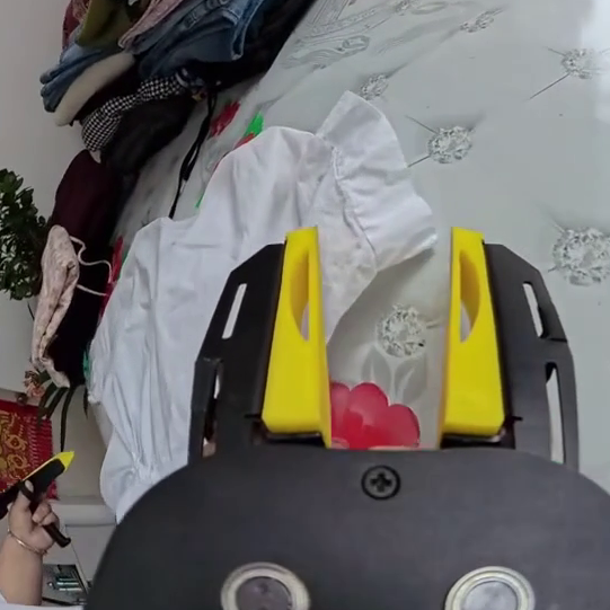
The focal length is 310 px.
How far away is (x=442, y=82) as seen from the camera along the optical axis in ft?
0.87

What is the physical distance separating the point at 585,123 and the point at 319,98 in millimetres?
372

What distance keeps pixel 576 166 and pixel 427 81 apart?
0.20 m

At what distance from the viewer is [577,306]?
0.543 feet

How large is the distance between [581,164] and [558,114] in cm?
5.7

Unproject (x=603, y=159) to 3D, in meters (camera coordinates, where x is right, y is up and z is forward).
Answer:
(0.228, 0.103, 0.152)

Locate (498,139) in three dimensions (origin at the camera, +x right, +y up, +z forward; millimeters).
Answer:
(170, 144, 218)

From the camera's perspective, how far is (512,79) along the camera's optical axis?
209 mm

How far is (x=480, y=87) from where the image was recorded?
0.764 ft

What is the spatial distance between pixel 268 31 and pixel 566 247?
712mm

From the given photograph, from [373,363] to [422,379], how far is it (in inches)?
1.88

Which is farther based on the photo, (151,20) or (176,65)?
(176,65)

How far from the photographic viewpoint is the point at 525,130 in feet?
0.66

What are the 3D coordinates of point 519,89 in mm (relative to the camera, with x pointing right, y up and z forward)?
(199, 199, 204)

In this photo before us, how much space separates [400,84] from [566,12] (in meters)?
0.23

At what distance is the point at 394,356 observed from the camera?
0.863 feet

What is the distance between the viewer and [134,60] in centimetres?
65.3

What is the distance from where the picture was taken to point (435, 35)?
0.919 ft

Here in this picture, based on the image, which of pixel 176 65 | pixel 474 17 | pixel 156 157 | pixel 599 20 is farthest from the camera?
pixel 156 157

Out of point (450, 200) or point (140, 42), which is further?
point (140, 42)

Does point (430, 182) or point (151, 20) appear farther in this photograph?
point (151, 20)

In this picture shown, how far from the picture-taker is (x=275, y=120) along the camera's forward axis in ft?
1.58

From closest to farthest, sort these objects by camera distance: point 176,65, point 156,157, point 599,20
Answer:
point 599,20 < point 176,65 < point 156,157
